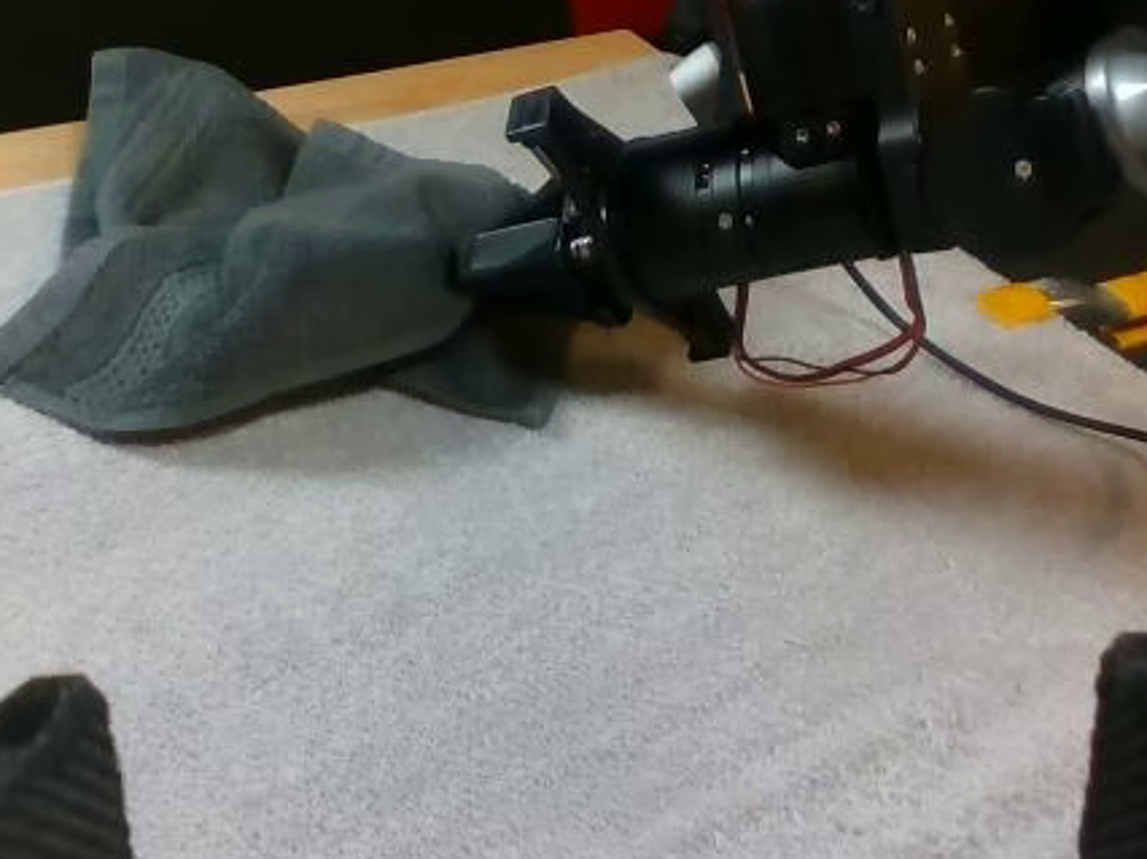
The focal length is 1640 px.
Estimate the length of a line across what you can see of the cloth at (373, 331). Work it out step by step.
Actual size ≈ 23.6 cm
Edges: (68, 219), (554, 397)
Size in the image = √((554 - 68)² + (397 - 219)²) = 518 px
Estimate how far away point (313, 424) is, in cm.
66.0
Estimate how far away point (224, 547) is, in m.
0.594
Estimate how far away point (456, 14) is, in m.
1.238
